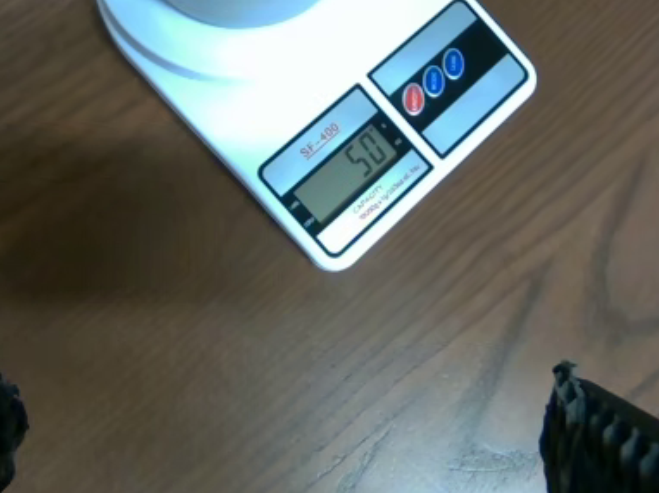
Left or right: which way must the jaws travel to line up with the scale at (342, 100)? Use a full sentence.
To center on the scale, the arm must translate right.
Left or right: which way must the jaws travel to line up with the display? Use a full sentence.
To center on the display, the arm must translate right.
